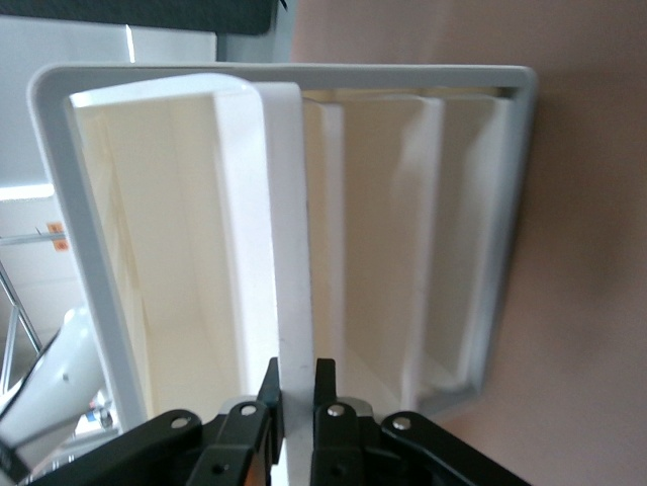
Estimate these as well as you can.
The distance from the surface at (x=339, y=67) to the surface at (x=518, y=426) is 316 millimeters.
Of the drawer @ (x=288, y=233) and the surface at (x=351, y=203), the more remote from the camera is the surface at (x=351, y=203).
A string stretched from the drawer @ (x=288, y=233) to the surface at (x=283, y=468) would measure 87 millimeters.
